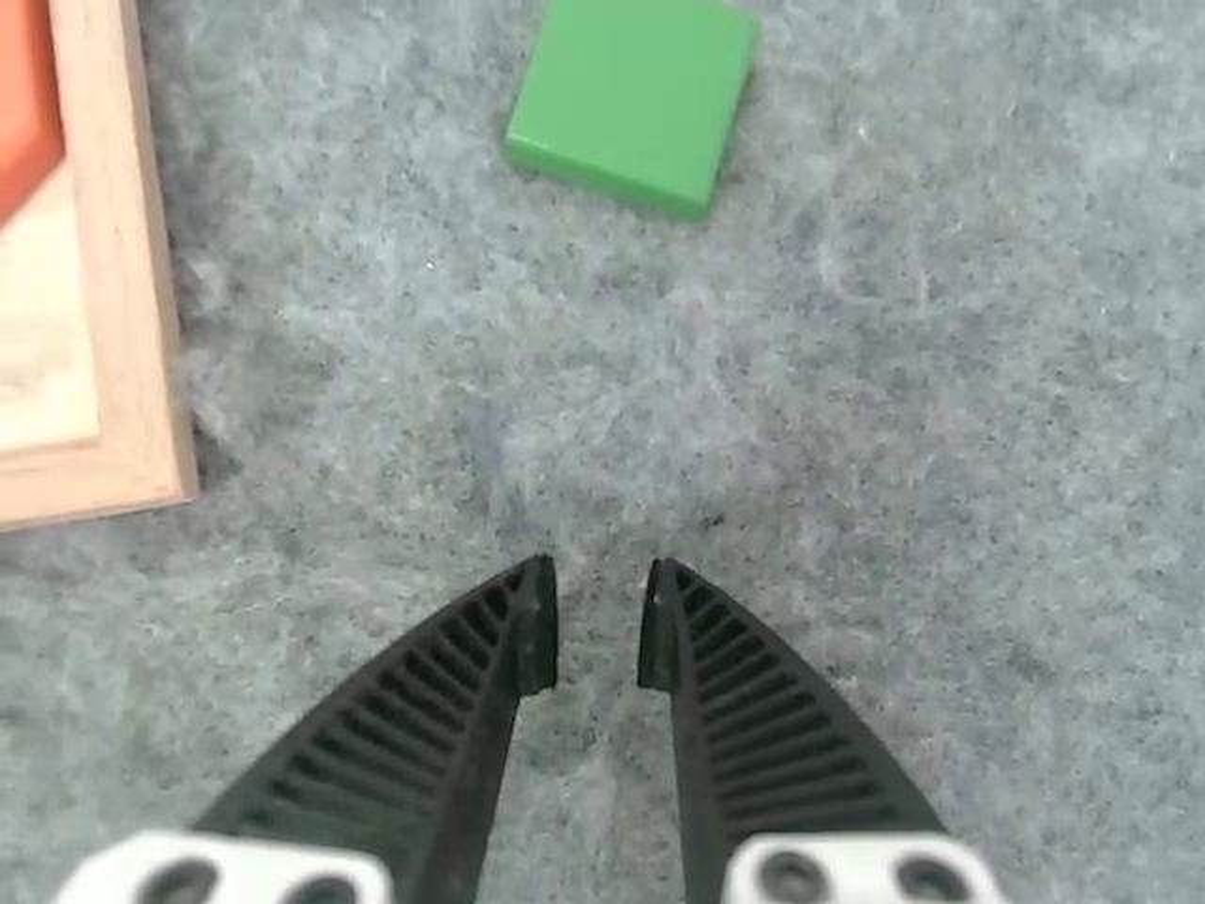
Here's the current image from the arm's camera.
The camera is 14.6 cm above the tabletop.
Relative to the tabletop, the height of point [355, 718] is 5.0 cm.
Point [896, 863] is 7.1 cm above the tabletop.
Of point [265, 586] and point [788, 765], point [788, 765] is higher.
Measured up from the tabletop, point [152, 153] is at 0.0 cm.
